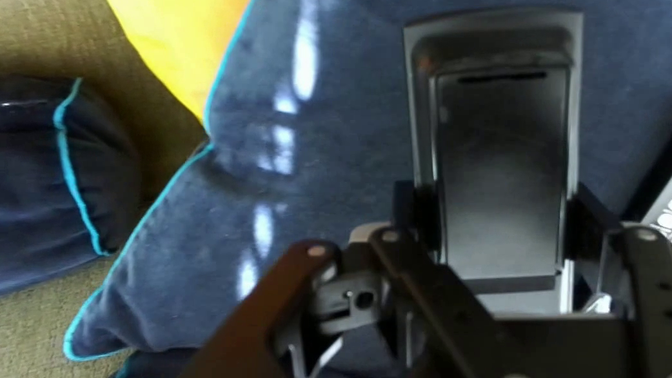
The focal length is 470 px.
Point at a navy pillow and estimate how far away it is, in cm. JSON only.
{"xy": [64, 186], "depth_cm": 35.5}
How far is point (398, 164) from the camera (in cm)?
21.6
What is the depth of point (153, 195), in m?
0.488
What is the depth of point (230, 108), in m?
0.233
